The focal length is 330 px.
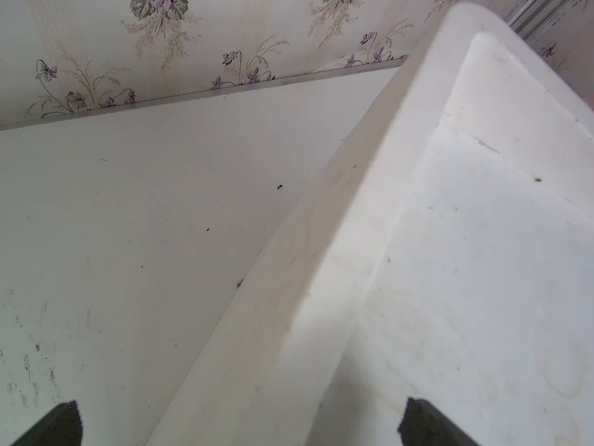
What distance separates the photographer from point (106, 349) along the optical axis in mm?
286

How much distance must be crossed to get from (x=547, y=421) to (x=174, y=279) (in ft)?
0.97

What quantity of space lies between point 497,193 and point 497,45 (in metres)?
0.06

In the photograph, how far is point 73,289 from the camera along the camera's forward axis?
29.3 cm

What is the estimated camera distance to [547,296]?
154mm

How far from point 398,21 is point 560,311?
51.1 centimetres

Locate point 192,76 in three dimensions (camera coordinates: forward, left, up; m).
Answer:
(0.424, 0.140, 0.181)

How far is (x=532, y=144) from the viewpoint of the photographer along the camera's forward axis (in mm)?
162

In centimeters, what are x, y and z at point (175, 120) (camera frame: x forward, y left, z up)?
(39.9, 15.3, 12.0)

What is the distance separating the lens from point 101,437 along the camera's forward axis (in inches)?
10.28

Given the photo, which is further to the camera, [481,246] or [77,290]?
[77,290]

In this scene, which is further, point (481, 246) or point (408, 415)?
point (481, 246)

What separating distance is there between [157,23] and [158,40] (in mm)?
19

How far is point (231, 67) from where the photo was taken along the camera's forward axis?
446 millimetres

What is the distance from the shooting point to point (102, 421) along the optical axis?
0.870ft

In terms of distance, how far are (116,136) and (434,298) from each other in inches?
14.60

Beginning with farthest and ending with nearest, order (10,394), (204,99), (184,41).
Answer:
1. (204,99)
2. (184,41)
3. (10,394)

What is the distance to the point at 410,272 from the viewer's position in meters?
0.13

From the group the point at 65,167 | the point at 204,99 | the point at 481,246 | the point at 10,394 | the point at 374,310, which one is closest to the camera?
the point at 374,310

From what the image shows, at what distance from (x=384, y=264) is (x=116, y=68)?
379 mm

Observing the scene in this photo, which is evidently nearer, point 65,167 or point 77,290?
point 77,290

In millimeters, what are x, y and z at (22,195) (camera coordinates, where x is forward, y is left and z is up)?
(306, 286, 28)

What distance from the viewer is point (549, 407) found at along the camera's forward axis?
0.14 metres
